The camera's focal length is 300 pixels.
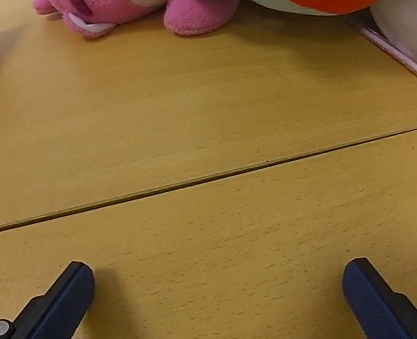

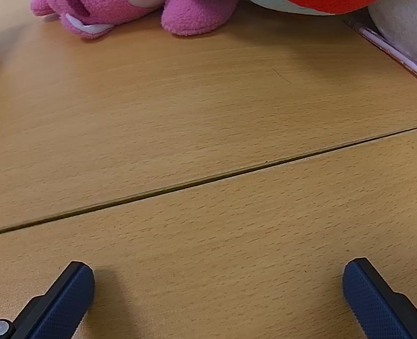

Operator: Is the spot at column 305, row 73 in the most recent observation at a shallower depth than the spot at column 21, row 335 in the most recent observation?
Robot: no
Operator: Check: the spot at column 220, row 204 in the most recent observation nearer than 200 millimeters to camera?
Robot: yes
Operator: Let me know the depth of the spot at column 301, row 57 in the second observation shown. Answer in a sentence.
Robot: That's 202 millimeters.
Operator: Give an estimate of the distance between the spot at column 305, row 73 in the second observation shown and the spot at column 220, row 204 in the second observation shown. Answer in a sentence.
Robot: The distance is about 116 millimeters.
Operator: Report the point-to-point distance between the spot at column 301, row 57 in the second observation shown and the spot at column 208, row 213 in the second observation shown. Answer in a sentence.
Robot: It comes to 141 millimeters.
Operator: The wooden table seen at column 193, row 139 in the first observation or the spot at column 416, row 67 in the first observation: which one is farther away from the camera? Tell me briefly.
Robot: The spot at column 416, row 67 in the first observation.
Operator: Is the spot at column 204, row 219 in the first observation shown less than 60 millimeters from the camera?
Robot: no
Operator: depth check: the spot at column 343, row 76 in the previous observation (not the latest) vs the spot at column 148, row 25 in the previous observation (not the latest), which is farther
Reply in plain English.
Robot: the spot at column 148, row 25 in the previous observation (not the latest)
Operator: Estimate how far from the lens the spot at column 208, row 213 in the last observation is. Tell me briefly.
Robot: Close to 130 millimeters.
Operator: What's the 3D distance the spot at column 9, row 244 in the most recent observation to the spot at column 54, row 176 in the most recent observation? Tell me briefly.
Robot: 42 millimeters or so.
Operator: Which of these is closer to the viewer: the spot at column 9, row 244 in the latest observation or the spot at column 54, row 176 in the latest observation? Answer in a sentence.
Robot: It looks like the spot at column 9, row 244 in the latest observation is nearer.
